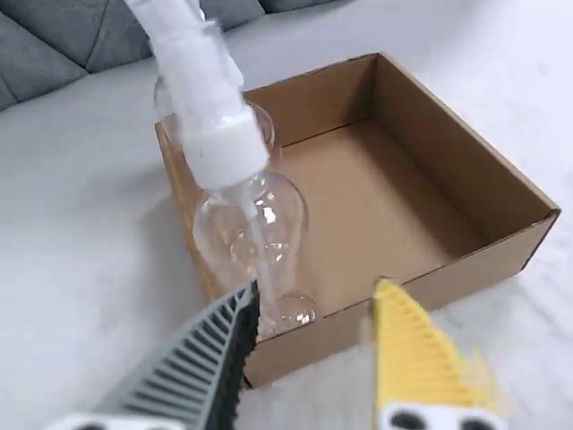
Need to know the nearer one: the spot at (128, 93) or the spot at (525, 333). Reply in plain English.

Should be the spot at (525, 333).

Need to know the nearer one: the spot at (341, 311) or the spot at (328, 278). Reply in plain English.

Should be the spot at (341, 311).

Need to know the nearer one: the spot at (355, 362) or the spot at (429, 57). Reply in plain English.

Should be the spot at (355, 362).

Range to the spot at (543, 257)? Reply in plain English.

That's 222 millimeters.

